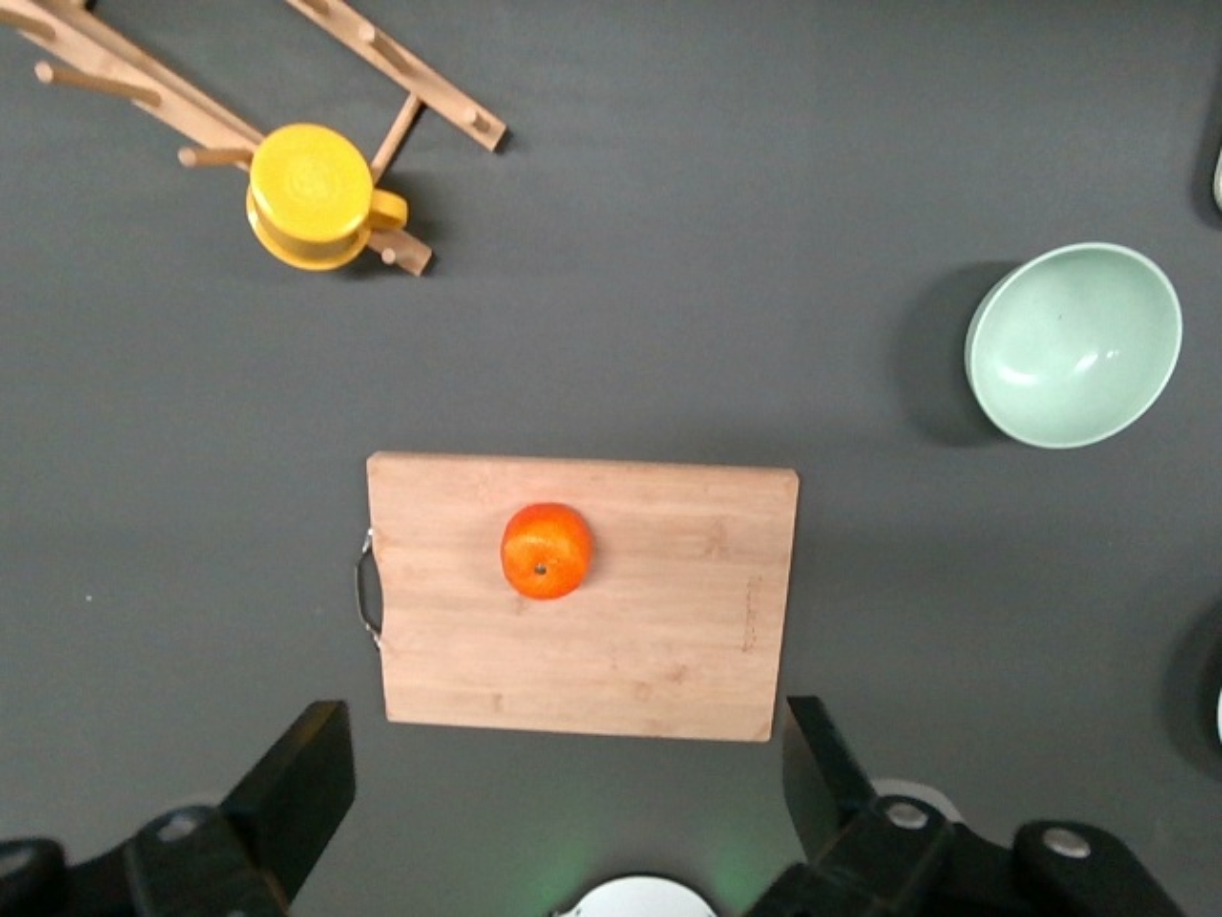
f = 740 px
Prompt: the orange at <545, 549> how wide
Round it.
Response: approx. 7 cm

